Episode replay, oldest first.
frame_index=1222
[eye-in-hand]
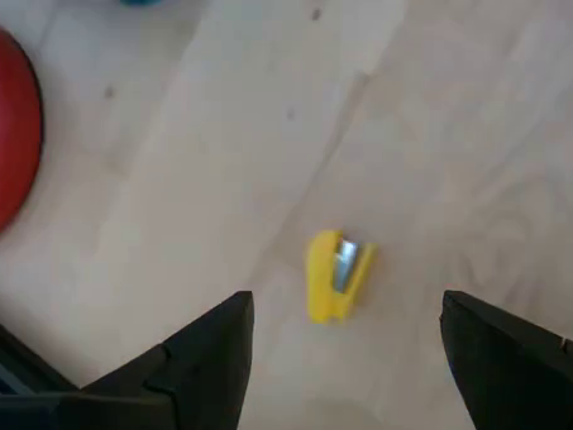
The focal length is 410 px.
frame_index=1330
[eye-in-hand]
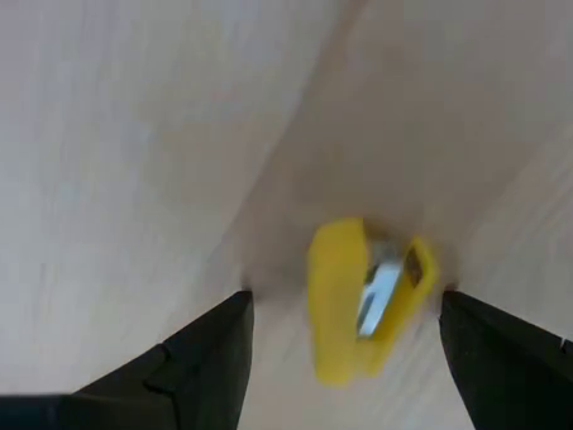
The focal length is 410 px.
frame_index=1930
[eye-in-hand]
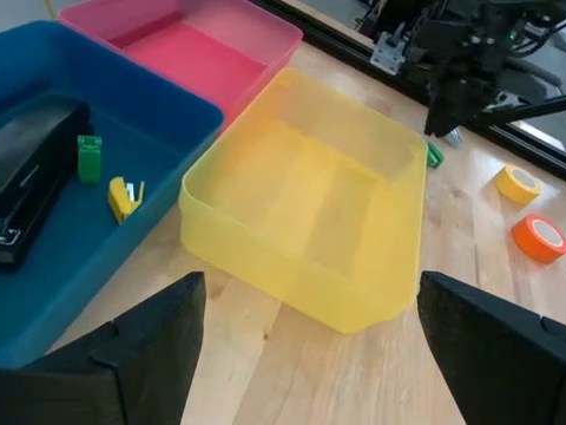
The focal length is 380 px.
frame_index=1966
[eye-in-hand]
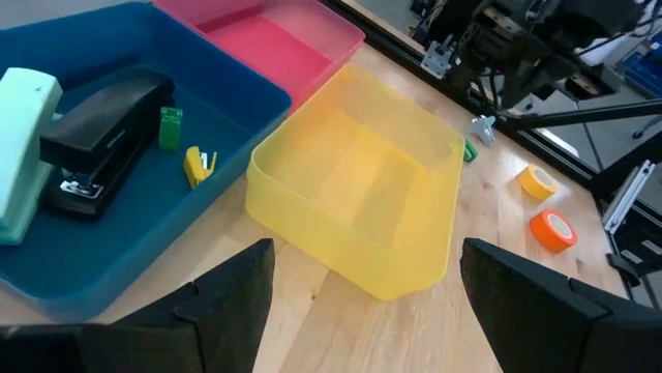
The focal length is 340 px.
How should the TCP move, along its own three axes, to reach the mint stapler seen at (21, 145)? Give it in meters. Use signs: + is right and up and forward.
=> [-0.207, 0.010, 0.109]
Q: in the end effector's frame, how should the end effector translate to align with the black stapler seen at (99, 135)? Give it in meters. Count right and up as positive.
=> [-0.165, 0.015]
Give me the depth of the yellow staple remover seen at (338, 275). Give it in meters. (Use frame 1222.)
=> 0.166
